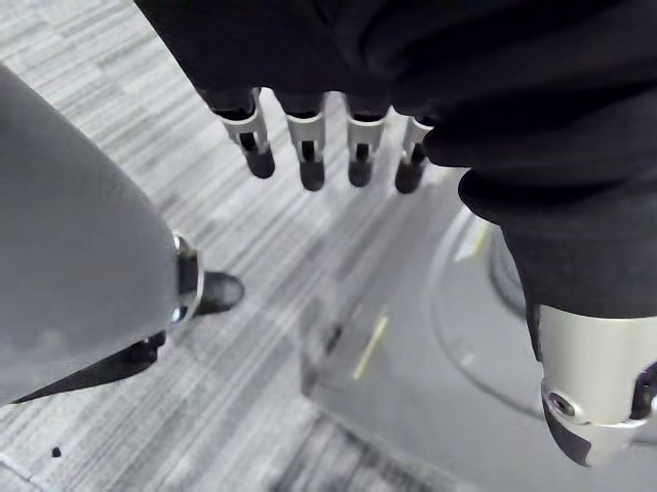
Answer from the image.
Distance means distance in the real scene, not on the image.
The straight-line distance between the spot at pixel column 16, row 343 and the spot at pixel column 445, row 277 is 35.2 centimeters.
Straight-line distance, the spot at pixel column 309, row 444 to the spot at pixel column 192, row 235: 38.3 centimeters.
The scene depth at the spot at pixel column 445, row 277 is 36.0 centimeters.
